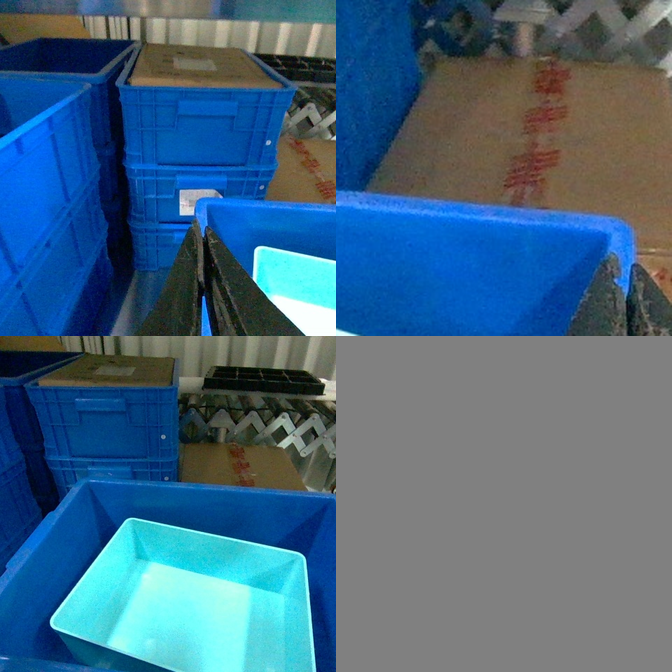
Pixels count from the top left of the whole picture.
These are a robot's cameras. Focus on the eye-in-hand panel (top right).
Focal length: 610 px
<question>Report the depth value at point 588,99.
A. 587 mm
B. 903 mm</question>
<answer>B</answer>
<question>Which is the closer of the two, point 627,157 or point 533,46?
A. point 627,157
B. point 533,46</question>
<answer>A</answer>
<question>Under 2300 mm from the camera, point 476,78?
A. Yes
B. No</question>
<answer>A</answer>
